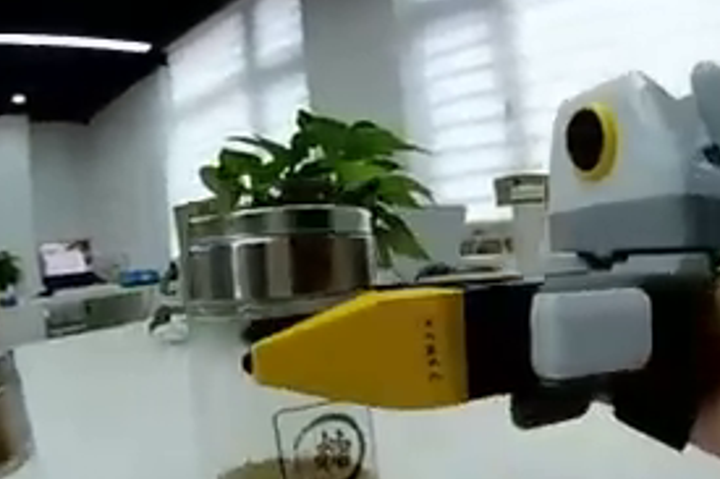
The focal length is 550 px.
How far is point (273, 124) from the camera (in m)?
3.309
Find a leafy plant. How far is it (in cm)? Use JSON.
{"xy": [331, 145], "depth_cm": 86.5}
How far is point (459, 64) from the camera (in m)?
2.339
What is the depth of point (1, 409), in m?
0.103
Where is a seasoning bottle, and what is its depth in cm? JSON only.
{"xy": [297, 477], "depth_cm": 13.9}
